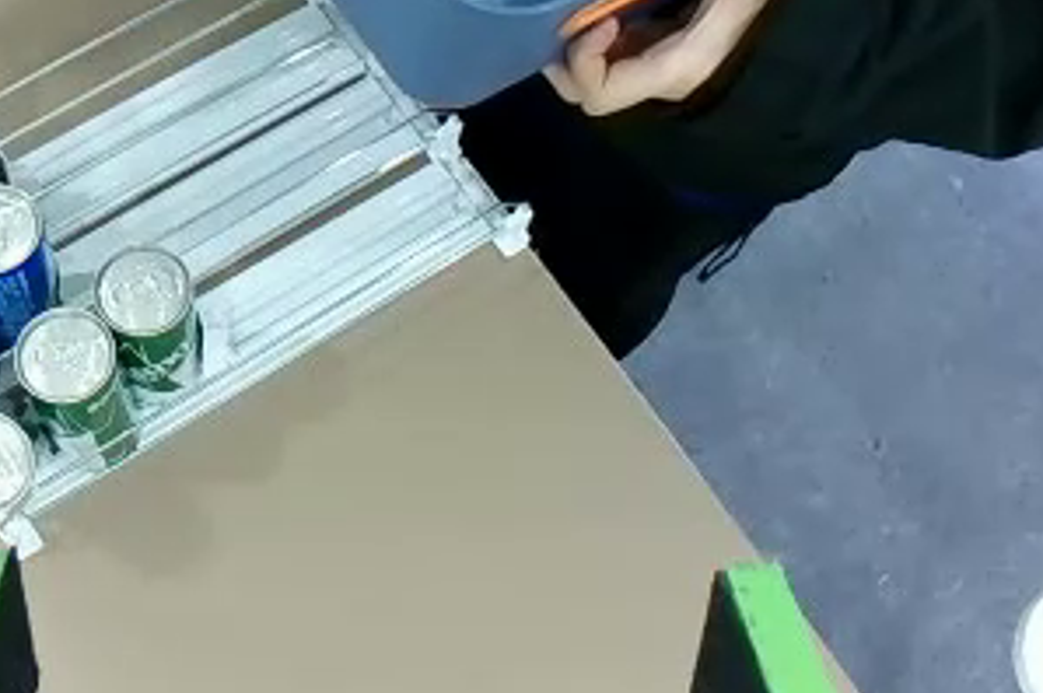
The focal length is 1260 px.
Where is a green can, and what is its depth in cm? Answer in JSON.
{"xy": [148, 302], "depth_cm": 63.8}
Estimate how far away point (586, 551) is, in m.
0.737
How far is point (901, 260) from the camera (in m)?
1.850
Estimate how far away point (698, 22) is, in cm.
53.6
